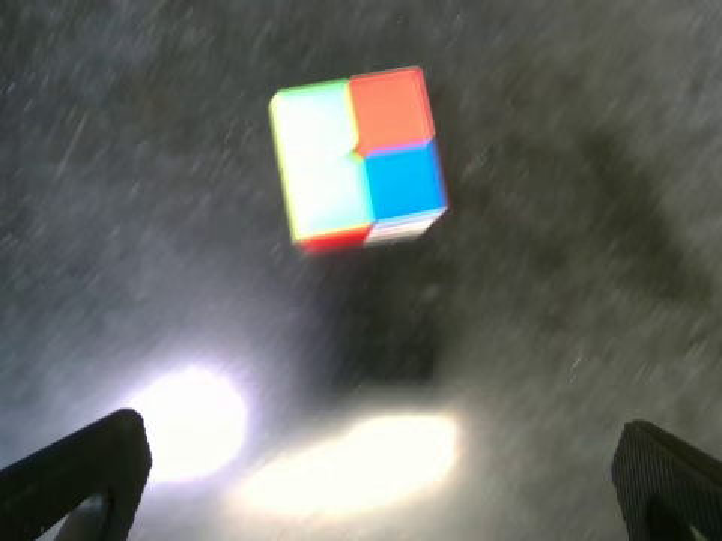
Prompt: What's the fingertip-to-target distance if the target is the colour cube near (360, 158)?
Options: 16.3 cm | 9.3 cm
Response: 9.3 cm

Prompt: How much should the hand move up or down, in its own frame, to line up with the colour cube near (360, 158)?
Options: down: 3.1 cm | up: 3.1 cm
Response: up: 3.1 cm

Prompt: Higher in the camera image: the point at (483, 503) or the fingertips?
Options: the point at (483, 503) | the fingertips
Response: the fingertips

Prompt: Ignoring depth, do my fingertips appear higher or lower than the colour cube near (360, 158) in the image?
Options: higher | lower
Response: lower

